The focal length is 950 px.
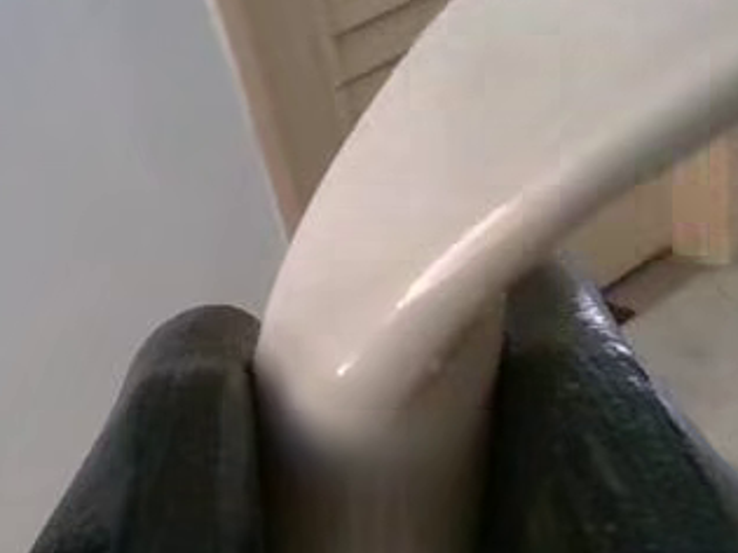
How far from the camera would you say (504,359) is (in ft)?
0.25

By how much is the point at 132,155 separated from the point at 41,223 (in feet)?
0.35

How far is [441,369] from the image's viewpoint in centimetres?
6.7

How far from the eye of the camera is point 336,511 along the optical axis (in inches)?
2.96

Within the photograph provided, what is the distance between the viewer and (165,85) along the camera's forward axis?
0.89 m

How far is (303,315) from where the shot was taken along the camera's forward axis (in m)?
0.07

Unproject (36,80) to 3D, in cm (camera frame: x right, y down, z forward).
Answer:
(-29.4, -17.3, 82.9)

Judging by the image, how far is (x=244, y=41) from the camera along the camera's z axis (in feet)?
3.10

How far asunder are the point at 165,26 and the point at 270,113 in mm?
142

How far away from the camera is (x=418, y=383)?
6.7cm

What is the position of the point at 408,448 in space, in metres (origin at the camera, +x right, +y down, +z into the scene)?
(0.003, 0.013, 0.071)

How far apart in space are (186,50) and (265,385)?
87.0 cm

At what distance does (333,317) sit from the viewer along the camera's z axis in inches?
2.70

